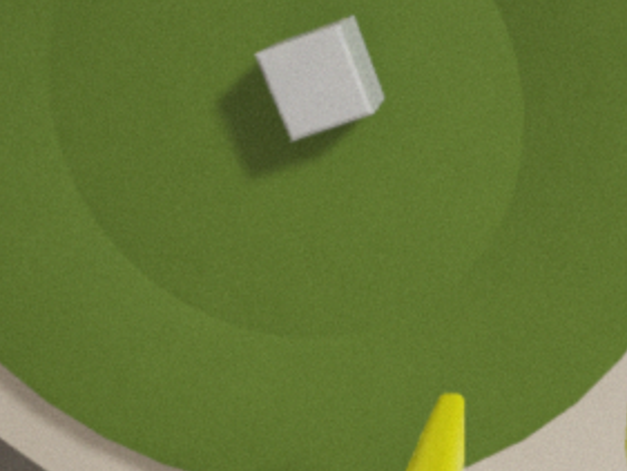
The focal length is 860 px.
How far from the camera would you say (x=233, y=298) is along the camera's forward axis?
0.873 feet

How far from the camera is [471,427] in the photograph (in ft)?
0.825

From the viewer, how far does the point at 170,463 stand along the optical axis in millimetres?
276

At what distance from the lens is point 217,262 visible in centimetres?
26.3

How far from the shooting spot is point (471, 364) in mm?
249

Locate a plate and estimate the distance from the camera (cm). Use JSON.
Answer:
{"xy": [159, 148], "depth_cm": 25.5}

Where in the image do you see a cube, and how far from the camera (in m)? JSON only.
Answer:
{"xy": [322, 79], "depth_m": 0.215}
